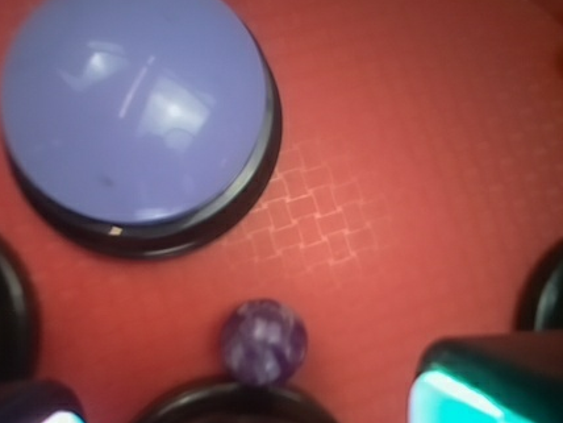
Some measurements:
<question>How far from the camera would you say pixel 516,100 is, in inches?</question>
<answer>6.8 inches</answer>
<question>From where this photo was taken, how far away is pixel 104,19, in inches?</question>
<answer>4.4 inches</answer>
<question>Who is nearer to the camera, pixel 195,173 or pixel 529,58?</question>
<answer>pixel 195,173</answer>
<question>What's the camera's distance to pixel 361,336, in inches?</question>
<answer>5.8 inches</answer>
